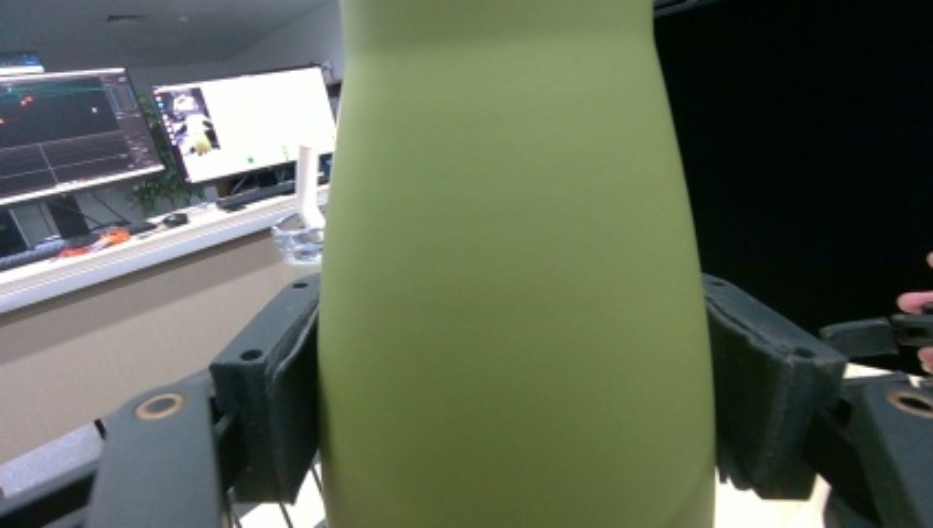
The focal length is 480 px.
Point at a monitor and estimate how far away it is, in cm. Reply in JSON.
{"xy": [240, 119], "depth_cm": 177.4}
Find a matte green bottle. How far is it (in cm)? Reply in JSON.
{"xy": [516, 375], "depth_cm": 6.0}
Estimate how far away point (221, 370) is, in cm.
6.9
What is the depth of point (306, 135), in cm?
198.3
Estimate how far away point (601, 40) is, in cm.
6.0
